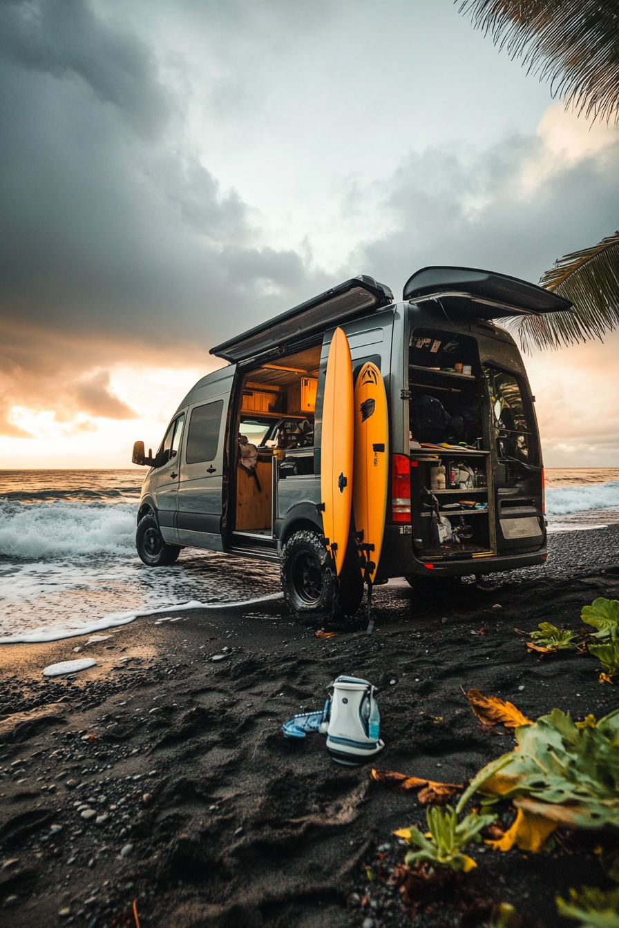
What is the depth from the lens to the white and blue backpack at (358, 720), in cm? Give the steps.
Edges: (355, 677), (354, 764)
Actual size across the line of sight ≈ 35.5 cm
Apparent size = √((355 - 354)² + (764 - 677)²) = 87 px
Focal length ≈ 490 px
Distance from the camera = focal length × actual size / apparent size = 490 × 35.5 / 87 = 199.9 cm
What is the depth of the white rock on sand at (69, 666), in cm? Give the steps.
Edges: (43, 671), (95, 662)
Actual size across the line of sight ≈ 38.1 cm
Apparent size = √((95 - 43)² + (671 - 662)²) = 53 px
Distance from the camera = focal length × actual size / apparent size = 490 × 38.1 / 53 = 352.2 cm
